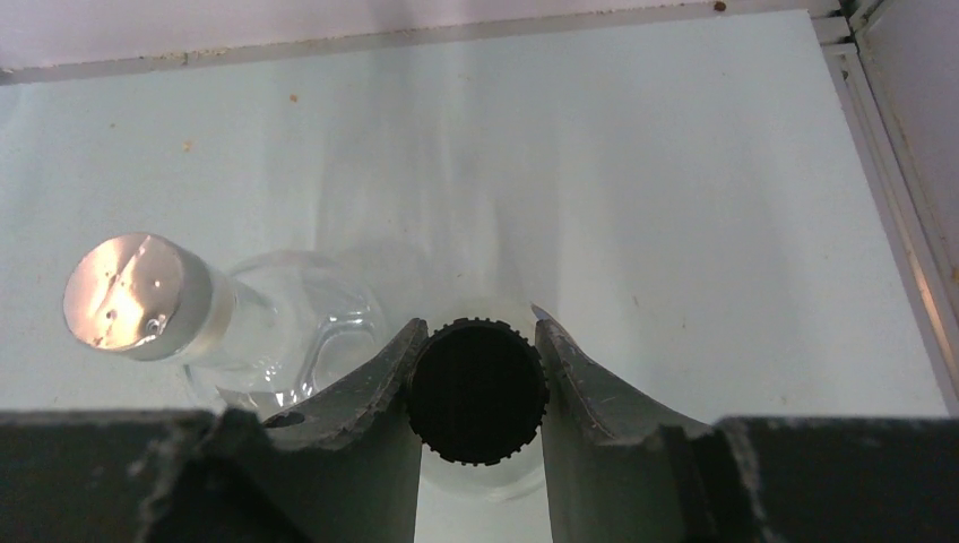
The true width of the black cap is 3 centimetres.
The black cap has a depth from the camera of 10 centimetres.
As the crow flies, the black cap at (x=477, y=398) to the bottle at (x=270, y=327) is 12 centimetres.
